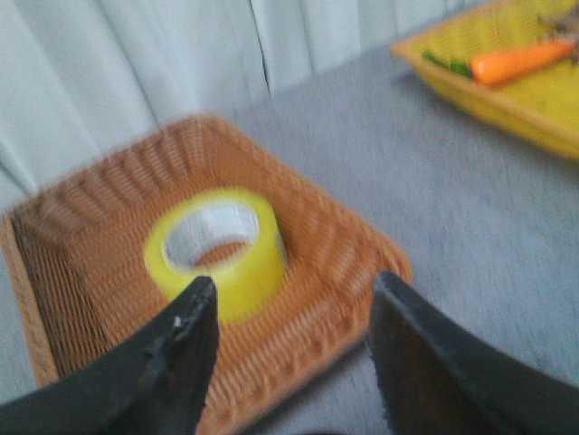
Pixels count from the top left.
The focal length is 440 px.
In the camera image, does the tape fail to be on the gripper's right?
Answer:
yes
Does the part of the yellow basket @ (541,122) fall inside the left half of the frame?
Answer:
no
From the camera's perspective, should a hand pushing the tape sideways away from the gripper start on its right or left side?
Answer:
right
To centre the brown basket @ (85,290) in the photo, should the brown basket @ (85,290) be slid right or left, as seen from the camera?
Answer:
right
Stitching this image onto the right end of a panorama, would the yellow basket @ (541,122) sit nearer the stitch line than the far edge?
Answer:
no
